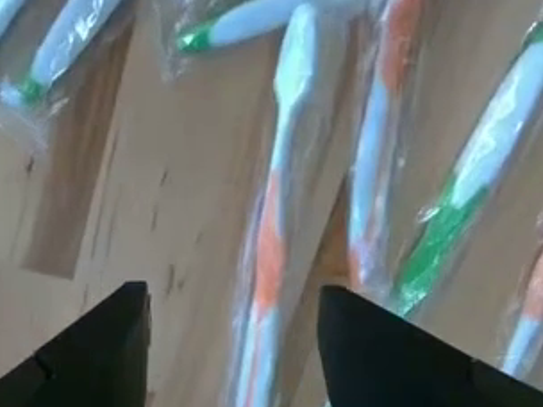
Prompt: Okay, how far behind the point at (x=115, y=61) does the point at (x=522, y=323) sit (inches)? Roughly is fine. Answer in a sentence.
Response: How much farther the point at (x=522, y=323) is than the point at (x=115, y=61) from the camera: 2 inches.

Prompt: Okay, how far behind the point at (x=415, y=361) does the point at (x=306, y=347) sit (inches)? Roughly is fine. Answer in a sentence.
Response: How much farther the point at (x=306, y=347) is than the point at (x=415, y=361) from the camera: 6 inches.

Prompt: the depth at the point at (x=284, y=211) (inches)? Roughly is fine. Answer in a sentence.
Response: Looking through the camera, the point at (x=284, y=211) is about 9 inches away.

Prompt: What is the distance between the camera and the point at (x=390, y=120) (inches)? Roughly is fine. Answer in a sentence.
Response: In camera coordinates, the point at (x=390, y=120) has a depth of 9 inches.

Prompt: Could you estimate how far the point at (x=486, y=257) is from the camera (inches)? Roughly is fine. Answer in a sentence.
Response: The z-distance from the camera to the point at (x=486, y=257) is 9 inches.

